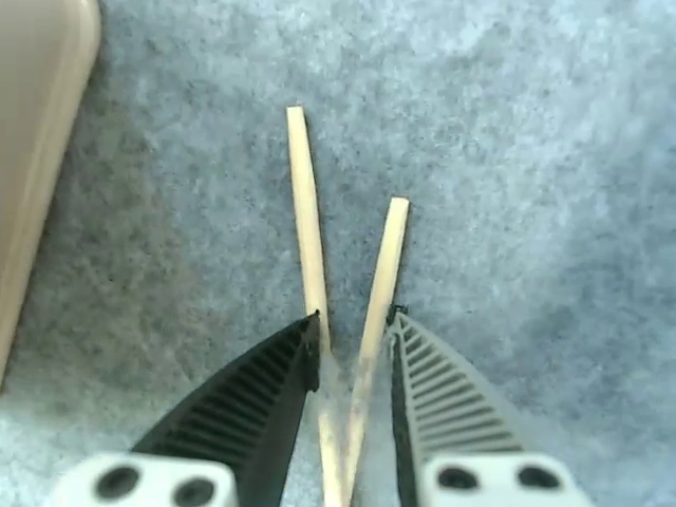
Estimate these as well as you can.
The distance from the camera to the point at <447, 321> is 0.128 m.
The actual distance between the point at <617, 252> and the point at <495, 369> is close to 0.043 m.
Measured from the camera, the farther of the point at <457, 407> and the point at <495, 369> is the point at <495, 369>.
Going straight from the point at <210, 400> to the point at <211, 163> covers 0.057 m.
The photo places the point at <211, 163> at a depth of 0.119 m.
